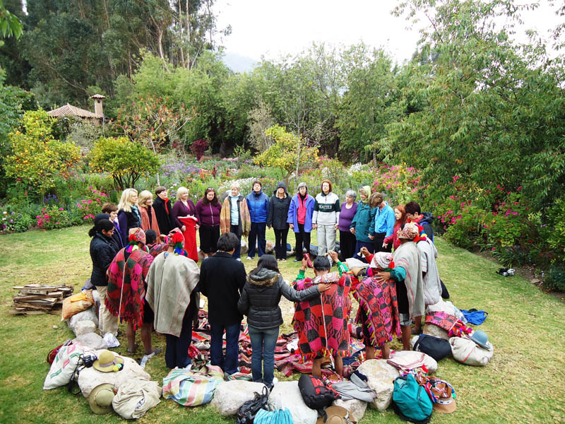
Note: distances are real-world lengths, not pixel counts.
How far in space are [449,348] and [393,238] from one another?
1.78 meters

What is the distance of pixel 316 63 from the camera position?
71.8 ft

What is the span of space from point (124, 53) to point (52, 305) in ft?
129

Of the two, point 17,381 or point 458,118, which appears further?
point 458,118

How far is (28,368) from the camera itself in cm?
384

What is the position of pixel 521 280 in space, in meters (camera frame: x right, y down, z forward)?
(4.91, 1.40, 6.87)

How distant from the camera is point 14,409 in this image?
3184mm

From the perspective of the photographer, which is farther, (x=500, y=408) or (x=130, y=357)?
(x=130, y=357)

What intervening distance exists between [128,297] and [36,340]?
5.68ft

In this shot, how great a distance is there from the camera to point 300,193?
290 inches

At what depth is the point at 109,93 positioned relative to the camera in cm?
4175

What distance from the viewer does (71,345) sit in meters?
3.71

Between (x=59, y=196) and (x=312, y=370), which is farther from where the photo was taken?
(x=59, y=196)

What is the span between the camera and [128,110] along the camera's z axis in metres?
28.8

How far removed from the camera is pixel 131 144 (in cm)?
1123

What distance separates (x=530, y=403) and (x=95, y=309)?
5361 mm

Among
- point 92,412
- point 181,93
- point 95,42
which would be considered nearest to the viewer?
point 92,412

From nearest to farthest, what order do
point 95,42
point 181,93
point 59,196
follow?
point 59,196 < point 181,93 < point 95,42

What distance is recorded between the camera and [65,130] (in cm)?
2162

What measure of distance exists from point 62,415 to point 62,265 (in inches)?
200

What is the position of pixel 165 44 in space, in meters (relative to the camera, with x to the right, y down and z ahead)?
(-13.05, -18.72, 37.34)

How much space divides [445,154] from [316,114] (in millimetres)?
15522

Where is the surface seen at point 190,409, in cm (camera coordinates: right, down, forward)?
(-88, 189, 321)
